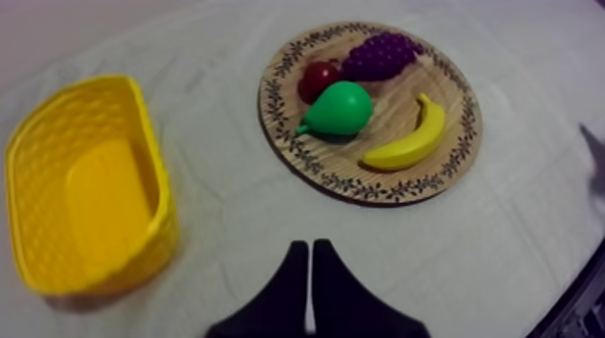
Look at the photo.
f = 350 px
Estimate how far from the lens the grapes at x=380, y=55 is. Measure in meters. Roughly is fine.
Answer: The depth is 0.48 meters.
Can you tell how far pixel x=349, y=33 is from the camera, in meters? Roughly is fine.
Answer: Roughly 0.54 meters from the viewpoint.
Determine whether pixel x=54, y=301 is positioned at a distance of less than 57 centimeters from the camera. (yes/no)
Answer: Yes.
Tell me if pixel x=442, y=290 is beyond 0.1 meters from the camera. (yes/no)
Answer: Yes.
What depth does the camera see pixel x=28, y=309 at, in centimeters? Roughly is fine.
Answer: 33 centimeters or so.
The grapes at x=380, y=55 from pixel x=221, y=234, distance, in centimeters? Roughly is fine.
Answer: Roughly 33 centimeters.
